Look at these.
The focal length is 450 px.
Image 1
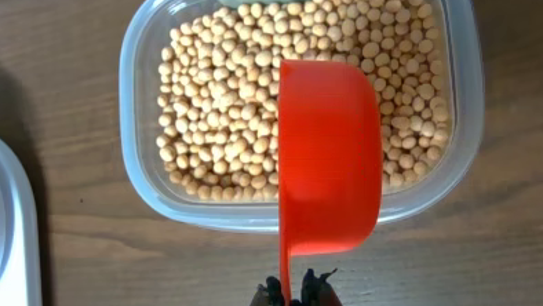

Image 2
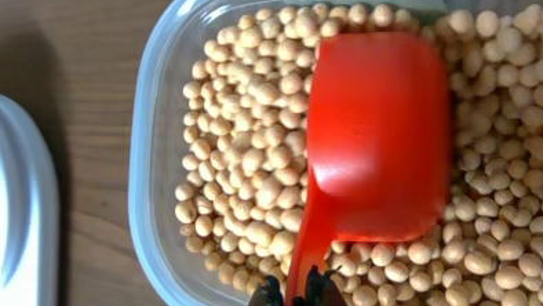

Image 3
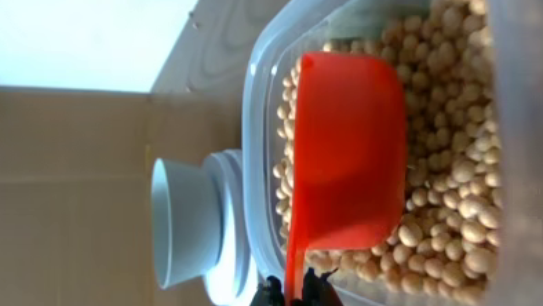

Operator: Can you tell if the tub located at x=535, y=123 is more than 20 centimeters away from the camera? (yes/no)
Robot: no
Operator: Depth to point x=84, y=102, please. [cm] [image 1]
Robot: 32.3
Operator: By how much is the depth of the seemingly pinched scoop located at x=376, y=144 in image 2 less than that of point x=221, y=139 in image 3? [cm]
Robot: 42.6
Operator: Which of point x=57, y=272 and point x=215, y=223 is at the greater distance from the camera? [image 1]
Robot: point x=57, y=272
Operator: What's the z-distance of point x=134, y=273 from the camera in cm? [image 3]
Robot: 115.0
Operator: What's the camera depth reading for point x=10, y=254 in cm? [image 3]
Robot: 105.2
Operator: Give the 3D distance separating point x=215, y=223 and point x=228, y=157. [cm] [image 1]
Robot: 3.5
